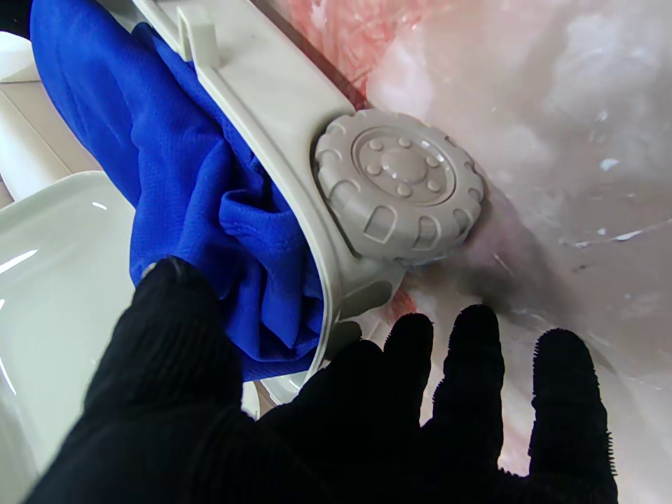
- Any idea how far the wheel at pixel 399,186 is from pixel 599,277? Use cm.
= 7
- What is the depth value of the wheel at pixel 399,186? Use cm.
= 11
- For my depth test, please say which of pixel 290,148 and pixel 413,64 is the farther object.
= pixel 413,64
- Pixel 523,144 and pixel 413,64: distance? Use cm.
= 5
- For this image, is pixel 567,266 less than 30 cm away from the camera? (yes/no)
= yes
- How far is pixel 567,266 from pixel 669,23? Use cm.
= 7
